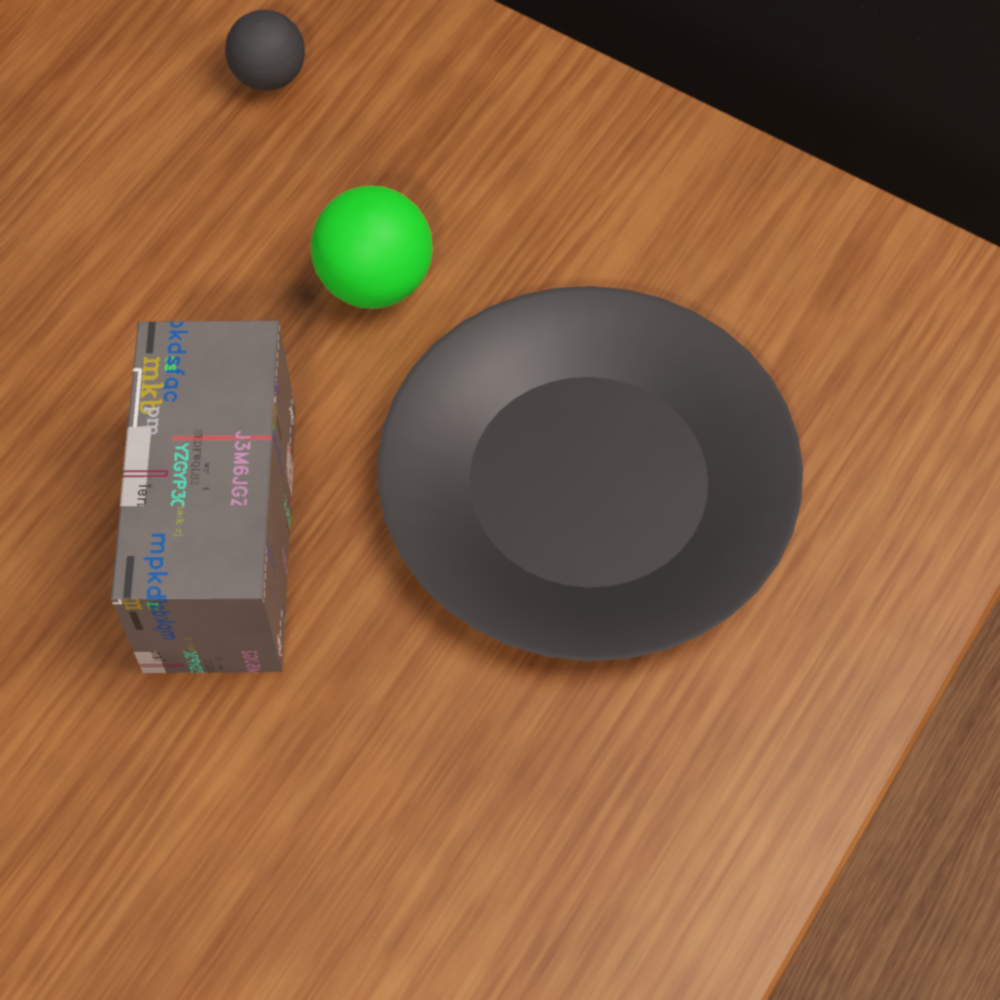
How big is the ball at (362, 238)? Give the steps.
Real size ≈ 5.5 cm
Edge pixels: (328, 204), (414, 290)
Size in pixels = √((414 − 328)² + (290 − 204)²) = 122 px
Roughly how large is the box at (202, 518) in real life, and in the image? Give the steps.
Real size ≈ 15.0 cm
Edge pixels: (195, 672), (212, 321)
Size in pixels = √((212 − 195)² + (672 − 321)²) = 351 px
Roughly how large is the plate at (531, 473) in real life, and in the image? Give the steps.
Real size ≈ 18.8 cm
Edge pixels: (378, 473), (802, 473)
Size in pixels = 802 − 378 = 424 px
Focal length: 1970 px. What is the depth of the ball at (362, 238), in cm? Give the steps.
Distance = focal length × real size ÷ size in pixels = 1970 × 5.5 ÷ 122 = 88.8 cm
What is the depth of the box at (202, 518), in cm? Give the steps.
Distance = focal length × real size ÷ size in pixels = 1970 × 15.0 ÷ 351 = 84.2 cm
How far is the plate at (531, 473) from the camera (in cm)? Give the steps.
Distance = focal length × real size ÷ size in pixels = 1970 × 18.8 ÷ 424 = 87.3 cm
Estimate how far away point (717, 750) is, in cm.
83.4
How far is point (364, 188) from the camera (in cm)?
90.8
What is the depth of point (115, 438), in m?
0.906
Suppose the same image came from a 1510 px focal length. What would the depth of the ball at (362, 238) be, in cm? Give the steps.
Distance = focal length × real size ÷ size in pixels = 1510 × 5.5 ÷ 122 = 68.1 cm
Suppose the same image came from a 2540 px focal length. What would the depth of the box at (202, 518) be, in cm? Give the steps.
Distance = focal length × real size ÷ size in pixels = 2540 × 15.0 ÷ 351 = 108.5 cm
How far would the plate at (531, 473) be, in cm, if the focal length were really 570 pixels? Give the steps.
Distance = focal length × real size ÷ size in pixels = 570 × 18.8 ÷ 424 = 25.3 cm
